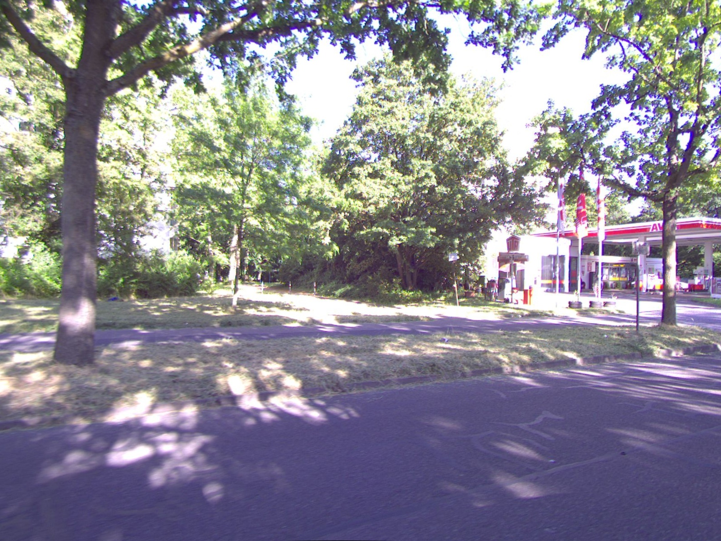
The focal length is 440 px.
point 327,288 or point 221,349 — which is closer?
point 221,349

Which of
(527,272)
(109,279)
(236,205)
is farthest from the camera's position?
(527,272)

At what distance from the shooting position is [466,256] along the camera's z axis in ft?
78.5

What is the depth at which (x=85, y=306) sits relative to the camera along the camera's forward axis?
6.21m

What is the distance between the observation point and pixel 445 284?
3047cm

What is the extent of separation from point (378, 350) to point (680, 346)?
8003 mm

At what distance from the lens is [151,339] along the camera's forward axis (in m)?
9.49

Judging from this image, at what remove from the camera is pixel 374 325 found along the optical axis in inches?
512

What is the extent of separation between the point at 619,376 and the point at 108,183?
20676mm

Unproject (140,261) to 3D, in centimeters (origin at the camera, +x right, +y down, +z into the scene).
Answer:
(-1104, -44, 2191)

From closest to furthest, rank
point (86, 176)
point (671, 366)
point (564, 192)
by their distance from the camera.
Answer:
point (86, 176)
point (671, 366)
point (564, 192)

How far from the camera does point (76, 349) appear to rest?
610cm

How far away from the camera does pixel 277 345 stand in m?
8.29

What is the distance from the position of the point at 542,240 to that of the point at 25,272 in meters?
35.1

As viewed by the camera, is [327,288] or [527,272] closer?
[327,288]

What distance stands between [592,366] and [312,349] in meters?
5.36

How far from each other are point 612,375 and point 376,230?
52.2 feet

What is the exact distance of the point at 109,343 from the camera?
890 cm

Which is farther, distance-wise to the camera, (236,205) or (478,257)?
(478,257)

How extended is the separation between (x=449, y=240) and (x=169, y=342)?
1556 cm

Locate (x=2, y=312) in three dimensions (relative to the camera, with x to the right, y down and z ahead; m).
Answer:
(-9.91, 1.13, 11.90)

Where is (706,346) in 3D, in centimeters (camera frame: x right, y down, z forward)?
(892, 188, 1179)

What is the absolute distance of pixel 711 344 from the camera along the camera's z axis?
469 inches
